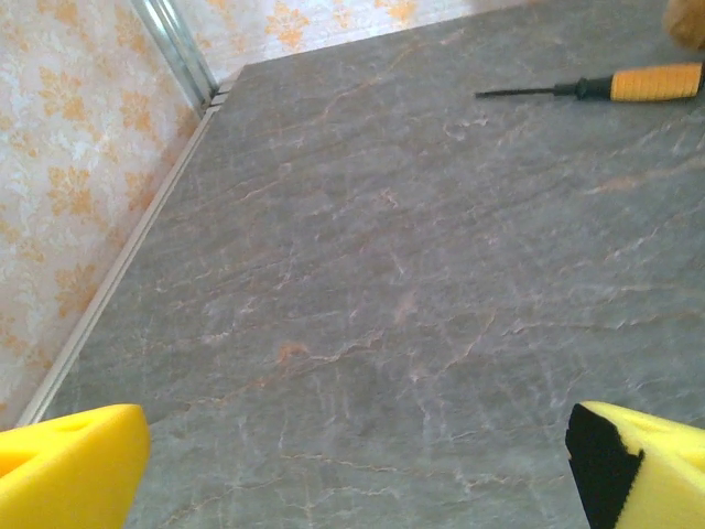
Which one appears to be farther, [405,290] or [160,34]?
[160,34]

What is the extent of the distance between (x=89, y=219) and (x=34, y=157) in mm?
74

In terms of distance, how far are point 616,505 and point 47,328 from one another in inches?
17.40

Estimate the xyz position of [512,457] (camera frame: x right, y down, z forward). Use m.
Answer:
(0.076, 0.088, 0.197)

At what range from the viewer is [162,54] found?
0.551 metres

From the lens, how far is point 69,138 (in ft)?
1.375

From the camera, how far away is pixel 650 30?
378mm

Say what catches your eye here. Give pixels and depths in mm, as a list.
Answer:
- orange-handled screwdriver (617, 85): 321 mm

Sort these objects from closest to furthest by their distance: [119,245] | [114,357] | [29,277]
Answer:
1. [114,357]
2. [29,277]
3. [119,245]

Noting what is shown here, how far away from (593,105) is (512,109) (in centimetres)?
6.0

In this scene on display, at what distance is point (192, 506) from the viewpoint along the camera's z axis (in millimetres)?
223

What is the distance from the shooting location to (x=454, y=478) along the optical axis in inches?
7.80

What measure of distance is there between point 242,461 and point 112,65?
17.94 inches

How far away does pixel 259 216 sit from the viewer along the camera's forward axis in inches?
14.28

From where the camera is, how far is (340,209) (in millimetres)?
340

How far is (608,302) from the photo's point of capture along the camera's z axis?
0.760 feet

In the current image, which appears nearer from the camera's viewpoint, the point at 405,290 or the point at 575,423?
the point at 575,423

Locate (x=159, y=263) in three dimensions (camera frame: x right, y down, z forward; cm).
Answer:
(-15.7, -0.1, 36.0)
